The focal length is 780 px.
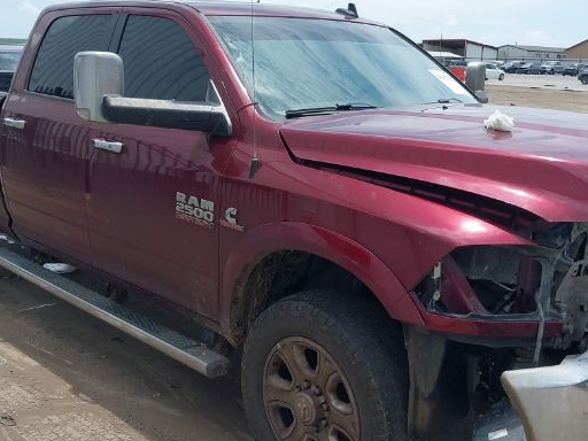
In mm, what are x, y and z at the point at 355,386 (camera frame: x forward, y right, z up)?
(2858, 223, -604)

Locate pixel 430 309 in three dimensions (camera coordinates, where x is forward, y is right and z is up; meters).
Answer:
(2.62, 0.45, -0.30)

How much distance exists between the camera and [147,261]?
3867mm

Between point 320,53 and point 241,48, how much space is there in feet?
1.54

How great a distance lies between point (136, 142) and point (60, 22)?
1.41 metres

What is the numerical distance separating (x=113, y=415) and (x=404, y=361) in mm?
1744

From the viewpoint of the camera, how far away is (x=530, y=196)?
8.45ft

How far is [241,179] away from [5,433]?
1743 millimetres

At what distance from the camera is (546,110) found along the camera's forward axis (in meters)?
4.07

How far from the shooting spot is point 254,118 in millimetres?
3349

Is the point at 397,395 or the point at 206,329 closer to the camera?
the point at 397,395

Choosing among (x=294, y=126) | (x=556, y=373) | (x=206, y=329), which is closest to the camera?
(x=556, y=373)

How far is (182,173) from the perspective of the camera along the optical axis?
3561mm

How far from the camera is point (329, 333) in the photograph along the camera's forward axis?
2930 mm

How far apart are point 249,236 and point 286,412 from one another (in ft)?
2.51

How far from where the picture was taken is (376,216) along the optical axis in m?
2.76

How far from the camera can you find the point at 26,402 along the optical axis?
13.3ft

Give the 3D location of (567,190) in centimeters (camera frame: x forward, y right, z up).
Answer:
(257, 89, 10)

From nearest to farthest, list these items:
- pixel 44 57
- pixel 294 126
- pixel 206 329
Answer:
pixel 294 126, pixel 206 329, pixel 44 57

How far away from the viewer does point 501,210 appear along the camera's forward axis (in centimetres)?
265

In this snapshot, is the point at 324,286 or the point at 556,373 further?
the point at 324,286

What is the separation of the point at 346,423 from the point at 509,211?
101 centimetres
